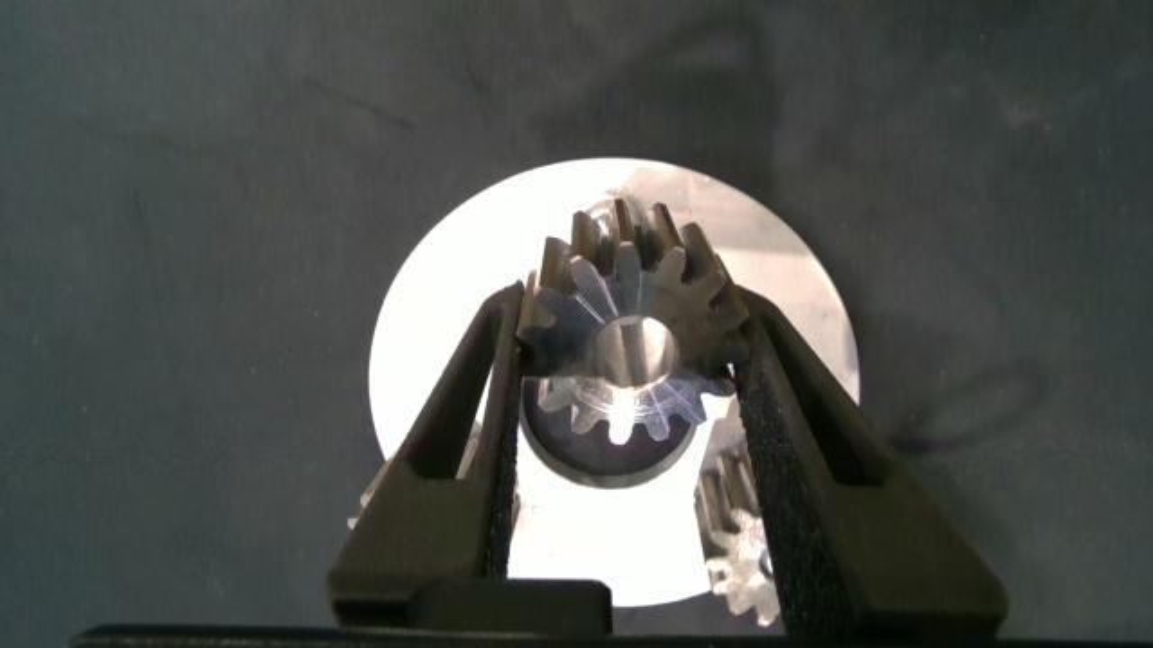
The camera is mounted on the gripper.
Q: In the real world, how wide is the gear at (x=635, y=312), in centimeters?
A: 4.0
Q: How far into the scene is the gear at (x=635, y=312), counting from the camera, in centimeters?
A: 10.4
